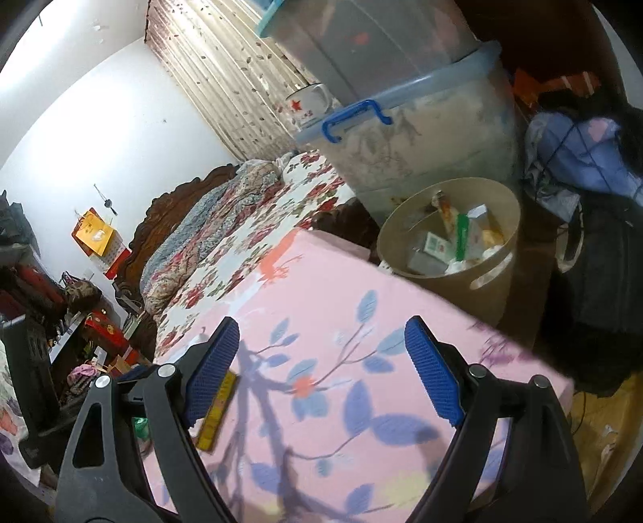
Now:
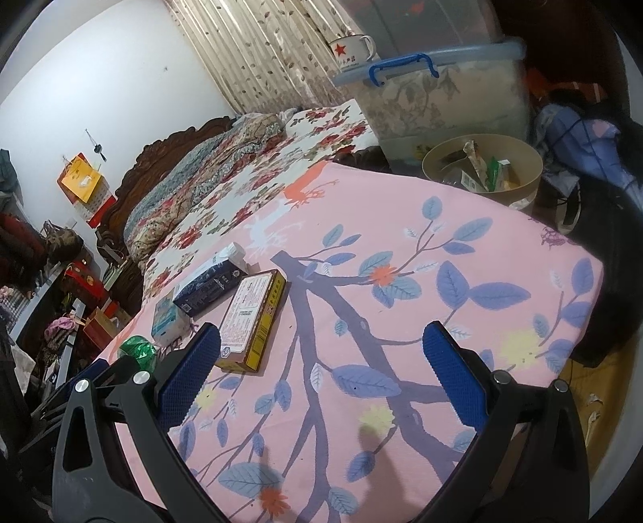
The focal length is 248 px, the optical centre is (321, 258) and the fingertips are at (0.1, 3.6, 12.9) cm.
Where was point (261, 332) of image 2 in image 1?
[211, 422]
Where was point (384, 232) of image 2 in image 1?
[318, 333]
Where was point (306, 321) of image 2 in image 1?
[243, 418]
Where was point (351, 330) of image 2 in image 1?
[270, 435]
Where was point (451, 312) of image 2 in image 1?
[347, 440]
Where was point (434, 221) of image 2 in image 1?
[365, 324]
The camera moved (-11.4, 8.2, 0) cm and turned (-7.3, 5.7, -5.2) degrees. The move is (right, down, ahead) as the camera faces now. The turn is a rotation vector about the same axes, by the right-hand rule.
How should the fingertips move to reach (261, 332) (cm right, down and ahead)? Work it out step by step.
Match in image 1: (211, 422)
Lens distortion: too large to triangulate
Depth by eye ≈ 24.2 cm
Right of the camera ≈ -6.2 cm
Down from the camera ≈ 7.6 cm
From the fingertips = (right, down, depth) - fingertips = (-6.2, 7.6, 24.2) - (0.1, 3.6, 12.9) = (-6.3, 4.0, 11.3) cm
Is that point where the fingertips would close? no
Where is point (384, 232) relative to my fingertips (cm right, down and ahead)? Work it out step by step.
Match in image 1: (318, 333)
Lens distortion: small
With the camera's turn undone = (318, 333) rotated by (7.3, -5.7, 5.2) degrees = (288, 298)
Parallax in x = 288 - 384 = -96 px
Pixels from centre = 288 - 321 = -33 px
Depth = (focal length * move right - pixels from centre * move ahead) / parallax = (248 * (-11.4) - (-33) * 0) / (-96) = (-2827.2 - 0) / (-96) = -2827.2 / (-96) = 29.4 cm
Right of the camera ≈ 7.7 cm
Down from the camera ≈ -3.2 cm
From the fingertips = (right, down, depth) - fingertips = (7.7, -3.2, 29.4) - (0.1, 3.6, 12.9) = (7.6, -6.8, 16.5) cm
Is that point where the fingertips would close? no
